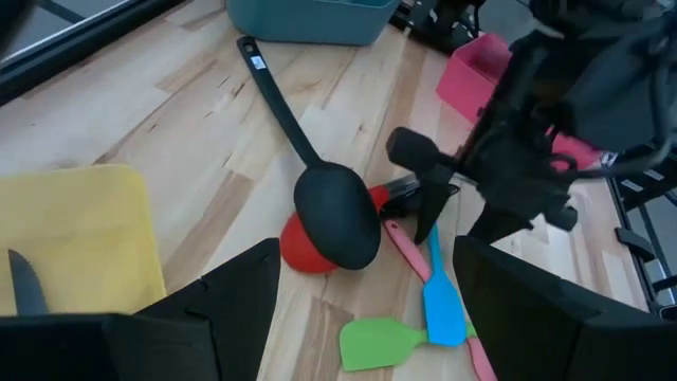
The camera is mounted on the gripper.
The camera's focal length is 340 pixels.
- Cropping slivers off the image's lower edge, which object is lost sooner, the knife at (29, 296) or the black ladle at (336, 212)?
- the knife
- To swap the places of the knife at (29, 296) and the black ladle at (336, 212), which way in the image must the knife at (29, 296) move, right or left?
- right
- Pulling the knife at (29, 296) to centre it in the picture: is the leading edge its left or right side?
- right
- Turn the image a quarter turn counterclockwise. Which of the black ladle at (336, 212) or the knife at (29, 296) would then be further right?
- the knife
